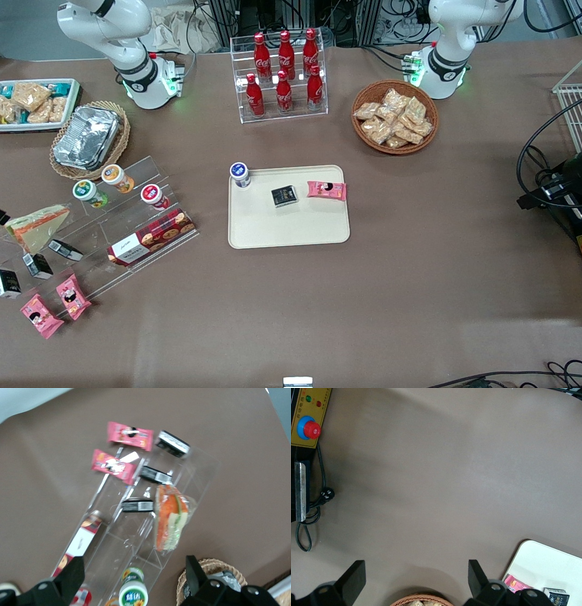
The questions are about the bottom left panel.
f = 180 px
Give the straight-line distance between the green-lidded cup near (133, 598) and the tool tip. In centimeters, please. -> 22.0 cm
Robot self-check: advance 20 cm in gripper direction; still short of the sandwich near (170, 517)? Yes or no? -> no
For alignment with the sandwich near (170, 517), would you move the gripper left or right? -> right
